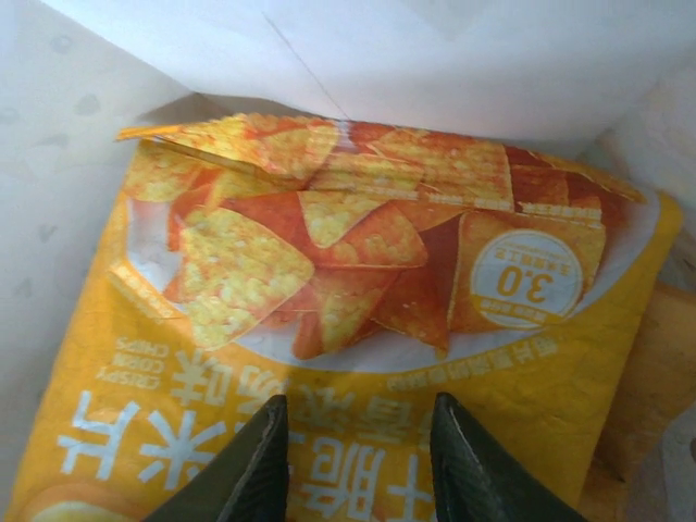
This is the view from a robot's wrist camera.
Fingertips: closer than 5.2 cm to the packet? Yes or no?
yes

